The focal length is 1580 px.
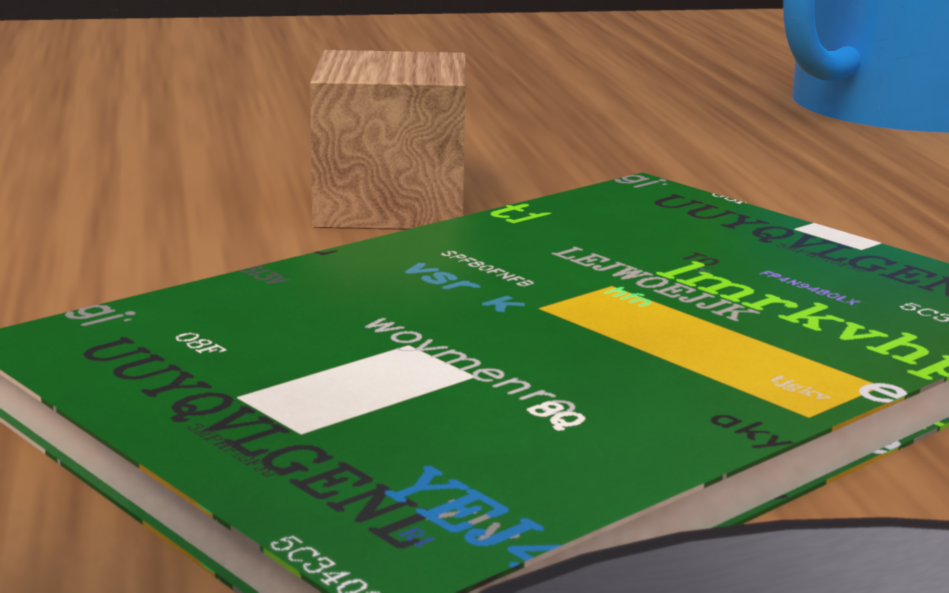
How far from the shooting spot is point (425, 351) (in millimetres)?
317

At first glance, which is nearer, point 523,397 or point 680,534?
point 680,534

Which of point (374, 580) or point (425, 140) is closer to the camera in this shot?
point (374, 580)

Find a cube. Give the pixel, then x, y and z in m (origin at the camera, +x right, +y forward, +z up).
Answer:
[387,138], at (-0.023, 0.419, 0.042)

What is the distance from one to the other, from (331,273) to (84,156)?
163 millimetres

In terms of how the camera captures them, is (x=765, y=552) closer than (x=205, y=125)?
Yes

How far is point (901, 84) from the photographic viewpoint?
0.54 m

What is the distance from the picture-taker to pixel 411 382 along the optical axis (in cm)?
30.2

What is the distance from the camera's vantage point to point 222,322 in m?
0.33

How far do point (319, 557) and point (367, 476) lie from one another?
0.03 metres

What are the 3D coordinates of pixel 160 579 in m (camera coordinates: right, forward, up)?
(-0.051, 0.255, -0.045)

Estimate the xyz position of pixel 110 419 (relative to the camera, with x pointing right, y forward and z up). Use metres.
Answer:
(-0.065, 0.284, -0.022)

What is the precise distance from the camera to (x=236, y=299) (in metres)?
0.34

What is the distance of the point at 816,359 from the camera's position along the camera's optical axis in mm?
317

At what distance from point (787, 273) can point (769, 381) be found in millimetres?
65

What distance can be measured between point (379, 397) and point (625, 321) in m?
0.07

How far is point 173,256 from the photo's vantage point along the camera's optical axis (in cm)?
40.4

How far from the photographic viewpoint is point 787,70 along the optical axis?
24.88 inches
